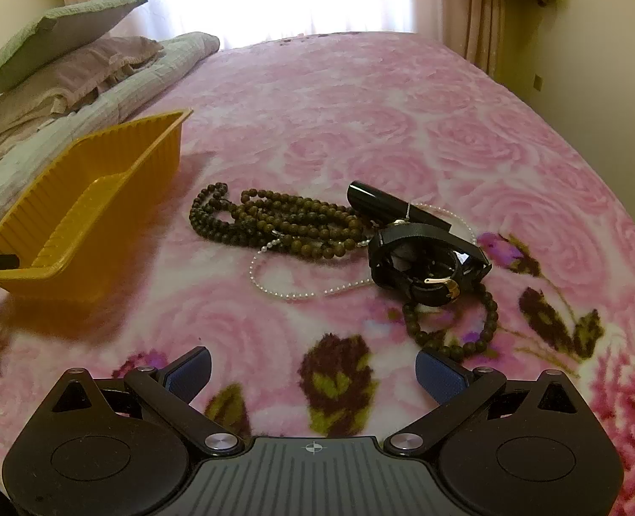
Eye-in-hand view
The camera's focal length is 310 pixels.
Which of these is closer to the viewer: the black tube or point <111, 166>?
Answer: The black tube.
Find the black watch. Give the pixel, then the depth in cm.
Answer: <429, 263>, 17.4 centimetres
Point <232, 35> and the brown beads seen at <272, 225>: which one is nearer to the camera?
Answer: The brown beads seen at <272, 225>.
From the camera's point of view, which is nearer: point <152, 246> or point <296, 74>?
Answer: Point <152, 246>.
Is a bed visible? Return a boolean.
Answer: True
